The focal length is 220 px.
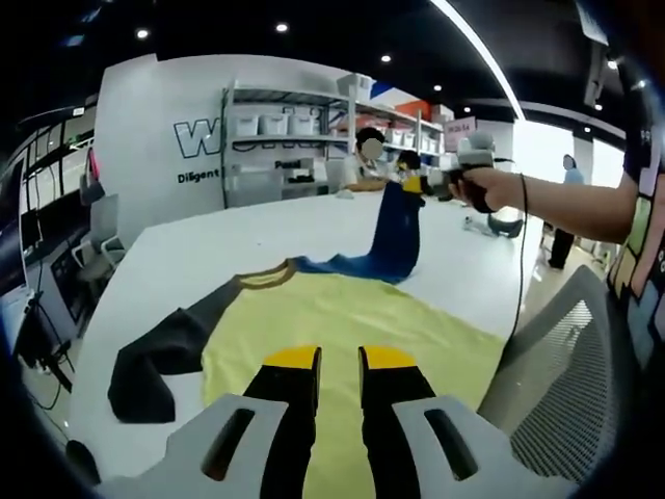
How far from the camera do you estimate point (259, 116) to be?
194.5 centimetres

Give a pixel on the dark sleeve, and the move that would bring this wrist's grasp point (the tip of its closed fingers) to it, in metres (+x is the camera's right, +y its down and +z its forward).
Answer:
[166,359], offset (-0.219, 0.092, 0.070)

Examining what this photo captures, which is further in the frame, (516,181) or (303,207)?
(303,207)

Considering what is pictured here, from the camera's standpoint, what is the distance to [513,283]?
394 mm

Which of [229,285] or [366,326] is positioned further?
[229,285]

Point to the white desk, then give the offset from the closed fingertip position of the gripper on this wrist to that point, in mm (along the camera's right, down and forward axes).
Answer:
(208,244), offset (-394, -63, 470)

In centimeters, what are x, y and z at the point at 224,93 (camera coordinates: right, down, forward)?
(-140.1, -193.7, 196.4)

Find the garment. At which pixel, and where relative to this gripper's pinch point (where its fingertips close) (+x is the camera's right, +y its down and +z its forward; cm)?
(343,312), offset (1.2, 4.8, 21.0)

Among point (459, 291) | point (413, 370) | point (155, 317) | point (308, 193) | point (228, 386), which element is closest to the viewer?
point (413, 370)

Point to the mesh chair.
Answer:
(566, 385)

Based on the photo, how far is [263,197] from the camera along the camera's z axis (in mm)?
2036

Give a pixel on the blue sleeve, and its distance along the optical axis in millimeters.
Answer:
(398, 234), 442 millimeters

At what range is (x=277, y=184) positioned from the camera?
2.079m

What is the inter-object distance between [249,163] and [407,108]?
349.9cm

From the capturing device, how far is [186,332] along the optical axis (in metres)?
0.255

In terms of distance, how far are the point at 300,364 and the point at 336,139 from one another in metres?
2.798

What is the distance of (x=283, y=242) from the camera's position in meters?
0.607

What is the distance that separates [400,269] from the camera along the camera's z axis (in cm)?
44.3

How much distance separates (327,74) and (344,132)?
44.58 inches

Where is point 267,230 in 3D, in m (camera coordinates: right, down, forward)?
(-0.235, -0.063, 0.711)

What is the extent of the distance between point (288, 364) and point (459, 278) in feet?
1.484

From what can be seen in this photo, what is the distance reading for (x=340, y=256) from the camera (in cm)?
47.4
